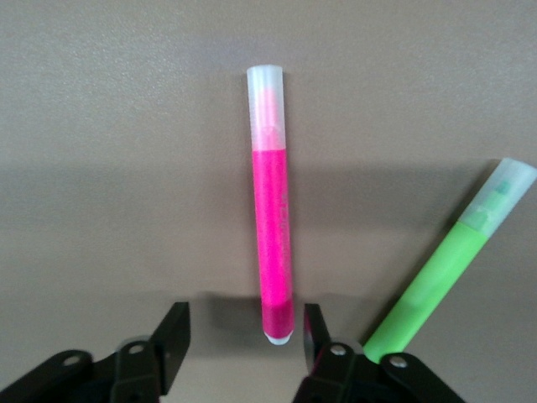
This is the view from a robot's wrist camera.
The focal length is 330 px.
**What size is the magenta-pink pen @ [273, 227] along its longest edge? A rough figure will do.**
0.13 m

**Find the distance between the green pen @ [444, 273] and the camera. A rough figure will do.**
0.15 m

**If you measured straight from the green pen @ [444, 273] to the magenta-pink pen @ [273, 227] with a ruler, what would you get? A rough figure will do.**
0.08 m

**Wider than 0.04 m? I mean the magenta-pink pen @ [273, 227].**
No

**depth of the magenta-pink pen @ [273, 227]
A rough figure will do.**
0.15 m

